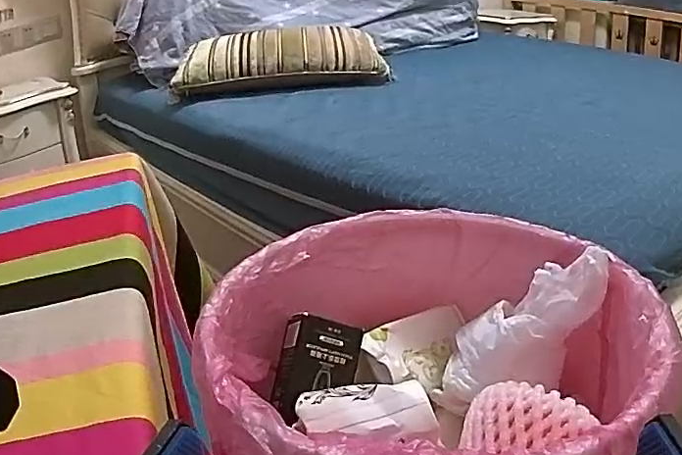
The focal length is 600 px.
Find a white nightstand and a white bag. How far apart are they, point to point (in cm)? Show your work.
White nightstand: at (23, 131), depth ≈ 153.2 cm
White bag: at (512, 344), depth ≈ 34.4 cm
Difference across the image ≈ 137.3 cm
Depth difference = 153.2 - 34.4 = 118.8 cm
Straight-line distance = sqrt(difference across the image^2 + depth difference^2) = sqrt(137.3^2 + 118.8^2) = 181.6 cm
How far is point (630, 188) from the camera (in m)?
0.847
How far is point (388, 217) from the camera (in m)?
0.388
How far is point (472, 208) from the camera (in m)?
0.783
